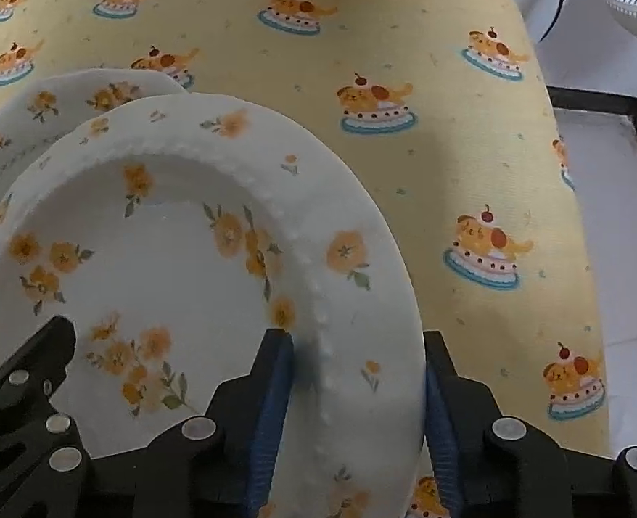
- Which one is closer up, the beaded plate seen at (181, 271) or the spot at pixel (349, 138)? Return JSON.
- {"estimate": "beaded plate seen at (181, 271)"}
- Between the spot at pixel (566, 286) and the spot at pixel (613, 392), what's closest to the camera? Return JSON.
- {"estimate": "spot at pixel (566, 286)"}
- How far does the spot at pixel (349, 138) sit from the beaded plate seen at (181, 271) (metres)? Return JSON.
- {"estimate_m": 0.107}
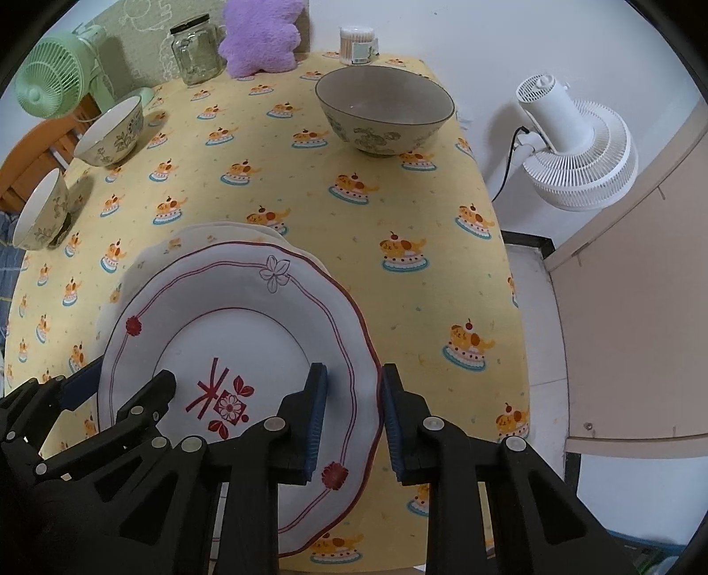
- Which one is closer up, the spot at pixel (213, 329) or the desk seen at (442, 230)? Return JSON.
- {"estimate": "spot at pixel (213, 329)"}
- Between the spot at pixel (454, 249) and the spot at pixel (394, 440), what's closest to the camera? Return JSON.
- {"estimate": "spot at pixel (394, 440)"}
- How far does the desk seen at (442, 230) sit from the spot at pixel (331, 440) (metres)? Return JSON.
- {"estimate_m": 0.187}
